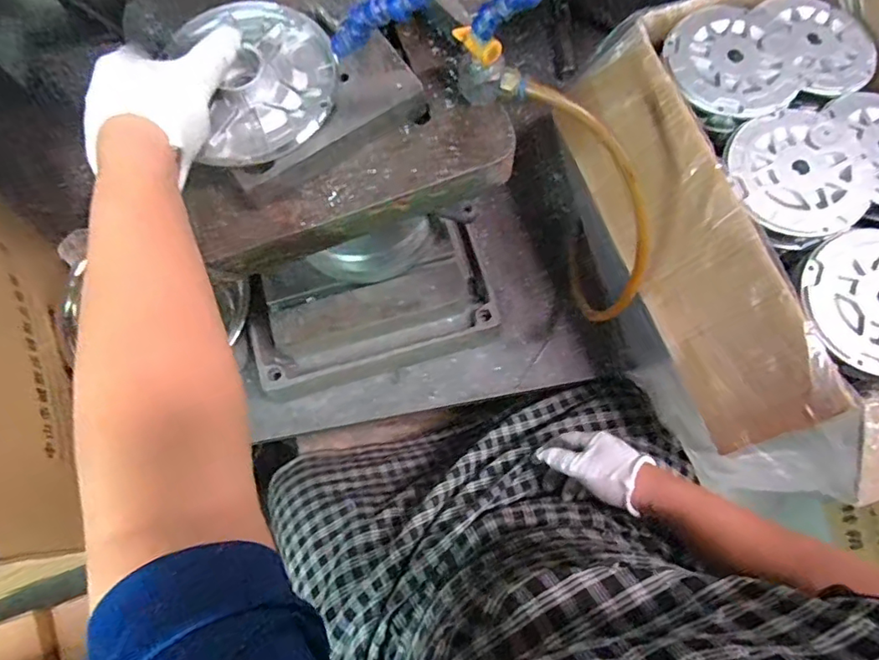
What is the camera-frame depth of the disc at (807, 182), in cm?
52.0
